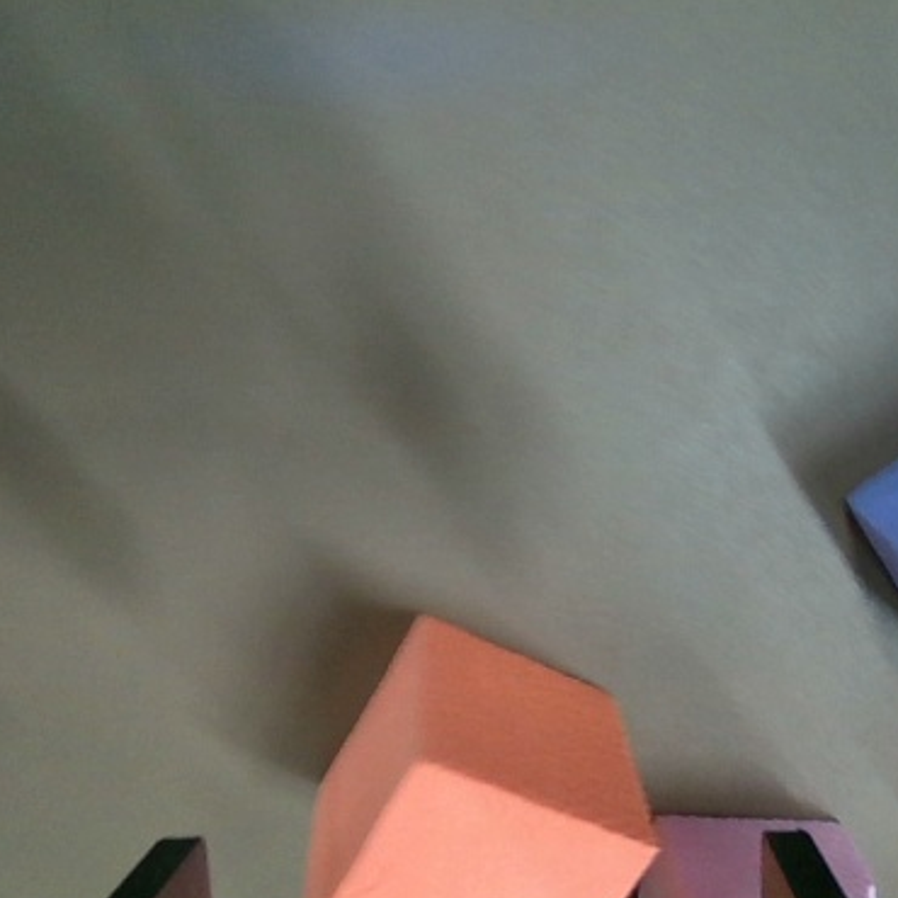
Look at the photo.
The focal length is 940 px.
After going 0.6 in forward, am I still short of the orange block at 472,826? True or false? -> true
